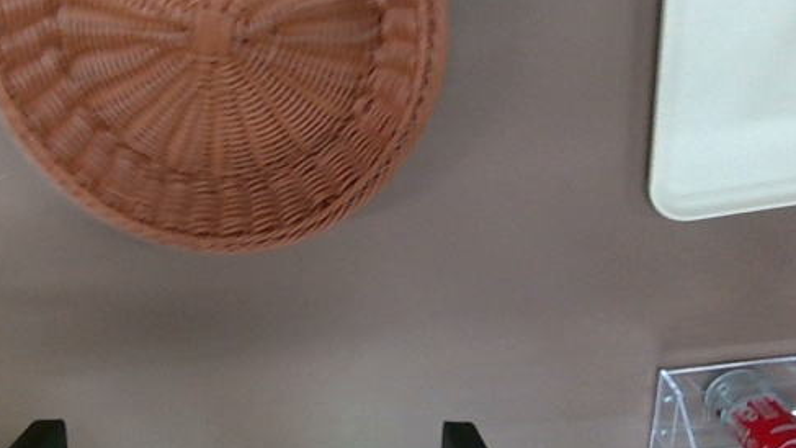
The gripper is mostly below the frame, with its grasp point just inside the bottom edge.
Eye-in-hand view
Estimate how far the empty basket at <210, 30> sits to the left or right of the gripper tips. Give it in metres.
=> 0.051 meters left
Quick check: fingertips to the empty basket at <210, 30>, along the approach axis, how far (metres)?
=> 0.289 meters
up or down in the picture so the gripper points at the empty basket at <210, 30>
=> Up
